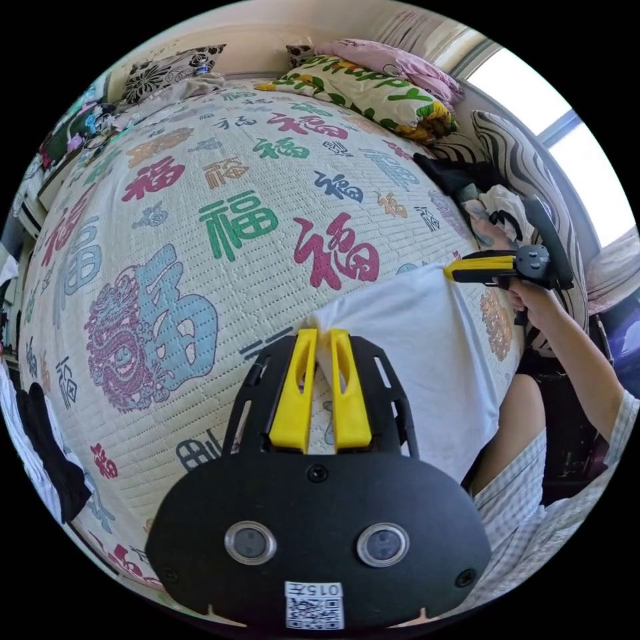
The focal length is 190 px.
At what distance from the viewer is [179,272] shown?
6.79 inches

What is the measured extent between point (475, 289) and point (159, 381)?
54.4 centimetres

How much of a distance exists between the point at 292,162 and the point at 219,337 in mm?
314

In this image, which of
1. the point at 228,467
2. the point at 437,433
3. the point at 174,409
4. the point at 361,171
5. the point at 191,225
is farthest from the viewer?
the point at 361,171

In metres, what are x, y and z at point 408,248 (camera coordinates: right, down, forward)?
(0.142, -0.128, 0.273)

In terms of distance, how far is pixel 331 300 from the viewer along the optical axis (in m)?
0.213

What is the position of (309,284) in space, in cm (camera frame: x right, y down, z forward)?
(-1.4, -4.8, 20.9)

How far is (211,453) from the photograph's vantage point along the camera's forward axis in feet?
0.469

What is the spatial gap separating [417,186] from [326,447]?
0.566 meters

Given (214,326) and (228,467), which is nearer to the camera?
(228,467)

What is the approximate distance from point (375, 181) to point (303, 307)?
12.44 inches

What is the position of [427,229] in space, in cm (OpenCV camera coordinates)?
(21.0, -19.3, 31.0)

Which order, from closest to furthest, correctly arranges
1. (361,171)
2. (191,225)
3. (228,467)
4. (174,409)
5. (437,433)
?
1. (228,467)
2. (174,409)
3. (191,225)
4. (437,433)
5. (361,171)

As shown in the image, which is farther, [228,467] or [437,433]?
[437,433]

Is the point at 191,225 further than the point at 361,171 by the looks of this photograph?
No

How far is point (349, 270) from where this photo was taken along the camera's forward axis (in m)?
0.228

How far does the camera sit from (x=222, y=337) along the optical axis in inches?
6.83

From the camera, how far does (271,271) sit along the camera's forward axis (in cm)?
20.2

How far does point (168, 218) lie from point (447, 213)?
0.587 m

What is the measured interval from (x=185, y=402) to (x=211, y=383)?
36 mm

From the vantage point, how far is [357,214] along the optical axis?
0.256 metres

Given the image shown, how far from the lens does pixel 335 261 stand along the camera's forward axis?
22.5 cm

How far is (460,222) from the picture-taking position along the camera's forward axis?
38.8cm
